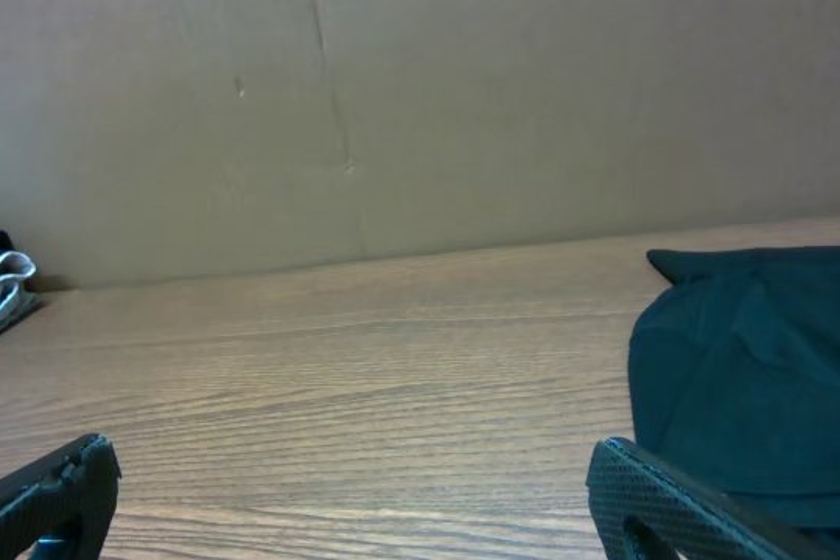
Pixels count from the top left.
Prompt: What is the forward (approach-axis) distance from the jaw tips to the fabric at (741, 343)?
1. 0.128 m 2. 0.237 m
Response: 2.

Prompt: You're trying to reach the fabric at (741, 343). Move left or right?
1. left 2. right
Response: 2.

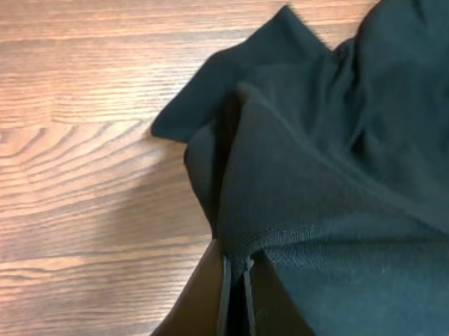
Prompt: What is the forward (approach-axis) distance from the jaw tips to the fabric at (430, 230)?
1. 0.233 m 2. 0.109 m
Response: 1.

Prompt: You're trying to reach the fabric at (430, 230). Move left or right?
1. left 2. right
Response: 2.

